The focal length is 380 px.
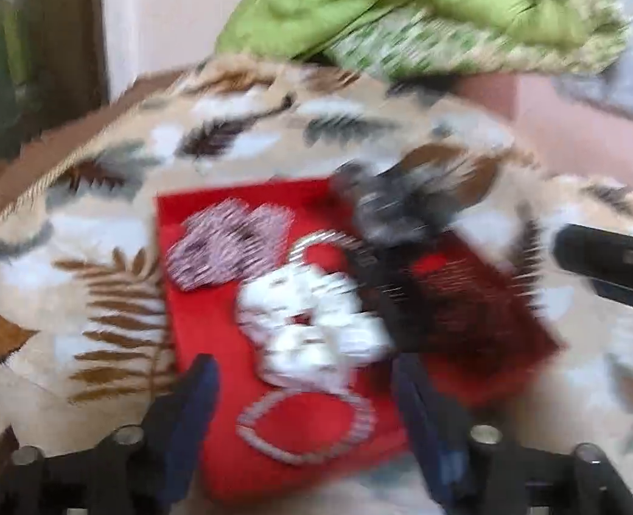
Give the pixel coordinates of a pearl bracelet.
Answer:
(311, 429)

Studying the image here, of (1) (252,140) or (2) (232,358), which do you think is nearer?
(2) (232,358)

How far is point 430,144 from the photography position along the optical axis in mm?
422

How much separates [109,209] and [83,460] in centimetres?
30.6

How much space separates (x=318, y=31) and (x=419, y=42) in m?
0.169

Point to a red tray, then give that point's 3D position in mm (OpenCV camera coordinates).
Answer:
(214, 344), at (-62, 53, 218)

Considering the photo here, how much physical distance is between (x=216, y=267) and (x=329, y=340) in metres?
0.092

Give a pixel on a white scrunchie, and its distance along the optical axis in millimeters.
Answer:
[311,331], 196 millimeters

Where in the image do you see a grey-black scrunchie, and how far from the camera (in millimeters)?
(390,206), 282 millimeters

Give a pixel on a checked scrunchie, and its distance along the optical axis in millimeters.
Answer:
[223, 246], 248 millimeters

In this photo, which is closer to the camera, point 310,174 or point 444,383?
point 444,383

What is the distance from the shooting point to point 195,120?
454 mm

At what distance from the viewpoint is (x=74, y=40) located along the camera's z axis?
2.209 ft

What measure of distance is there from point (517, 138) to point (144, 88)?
609 mm

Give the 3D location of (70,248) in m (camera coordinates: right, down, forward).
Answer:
(-0.210, -0.008, 0.270)

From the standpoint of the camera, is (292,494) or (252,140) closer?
(292,494)

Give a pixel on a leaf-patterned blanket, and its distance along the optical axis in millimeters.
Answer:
(7, 283), 222 millimeters

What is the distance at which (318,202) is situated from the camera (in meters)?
0.346

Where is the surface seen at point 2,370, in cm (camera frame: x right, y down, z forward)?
(-19.8, 7.0, 16.6)

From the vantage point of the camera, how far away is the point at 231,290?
253mm

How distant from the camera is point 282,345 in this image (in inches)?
7.40

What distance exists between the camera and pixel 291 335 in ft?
0.632

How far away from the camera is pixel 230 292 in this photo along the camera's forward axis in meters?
0.251
